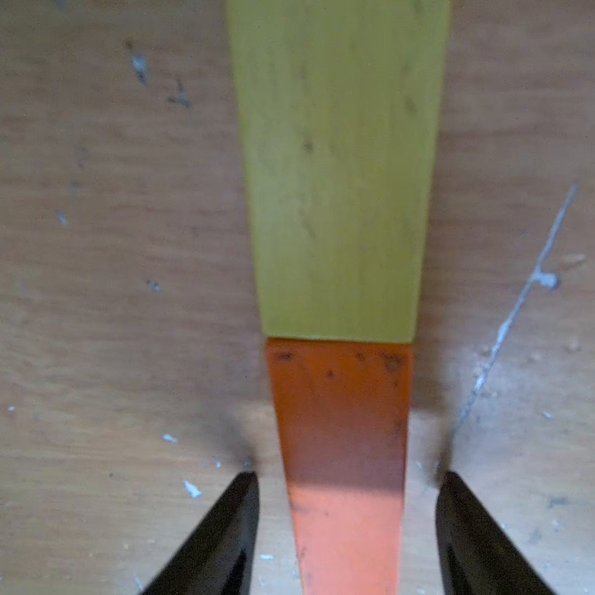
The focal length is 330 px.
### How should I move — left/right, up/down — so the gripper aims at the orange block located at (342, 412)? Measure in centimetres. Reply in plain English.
The alignment correction needed for the orange block located at (342, 412) in the gripper's own frame is 0 centimeters to the right and 3 centimeters up.

